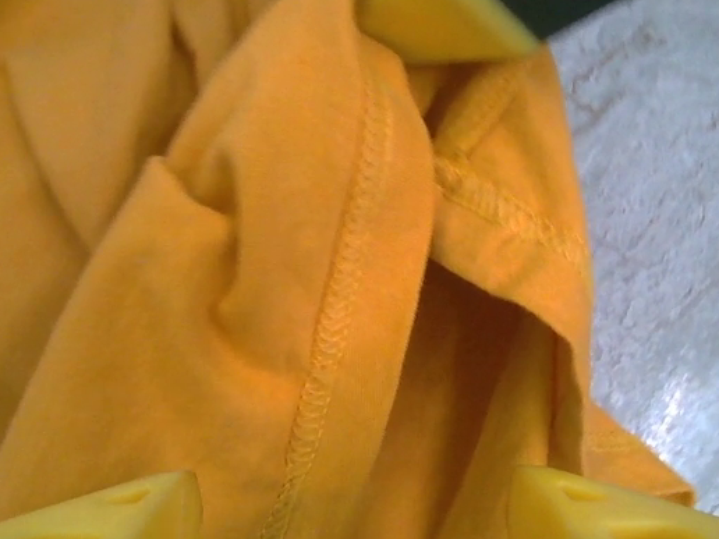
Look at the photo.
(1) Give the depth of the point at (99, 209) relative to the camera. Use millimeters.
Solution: Looks like 188 millimeters.
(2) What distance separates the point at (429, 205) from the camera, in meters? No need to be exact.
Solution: It's 0.12 meters away.
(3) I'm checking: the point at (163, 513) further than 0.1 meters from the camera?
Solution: No
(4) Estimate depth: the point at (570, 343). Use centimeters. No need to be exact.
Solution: I'd say 12 centimeters.
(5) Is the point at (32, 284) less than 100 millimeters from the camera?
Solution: No
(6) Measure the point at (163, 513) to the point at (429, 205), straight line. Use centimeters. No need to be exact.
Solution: The distance is about 8 centimeters.
